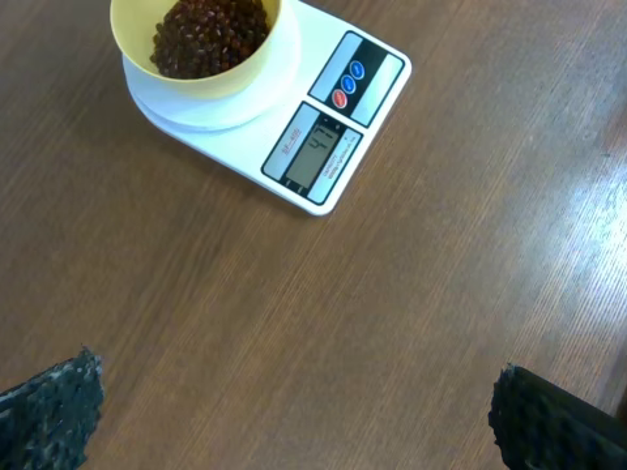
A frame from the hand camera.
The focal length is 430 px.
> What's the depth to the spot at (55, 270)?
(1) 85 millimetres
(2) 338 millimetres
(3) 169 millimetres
(2) 338 millimetres
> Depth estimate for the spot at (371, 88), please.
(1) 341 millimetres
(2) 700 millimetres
(1) 341 millimetres
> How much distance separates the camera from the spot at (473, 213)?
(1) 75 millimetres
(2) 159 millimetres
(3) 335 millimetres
(3) 335 millimetres
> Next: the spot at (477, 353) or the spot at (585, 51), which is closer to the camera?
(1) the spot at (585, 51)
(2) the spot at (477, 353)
(2) the spot at (477, 353)
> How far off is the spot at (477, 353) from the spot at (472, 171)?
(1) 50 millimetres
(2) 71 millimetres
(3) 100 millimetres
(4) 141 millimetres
(4) 141 millimetres
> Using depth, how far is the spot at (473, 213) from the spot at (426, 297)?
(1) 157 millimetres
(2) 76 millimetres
(2) 76 millimetres
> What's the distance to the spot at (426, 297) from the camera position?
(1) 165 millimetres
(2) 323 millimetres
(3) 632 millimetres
(2) 323 millimetres
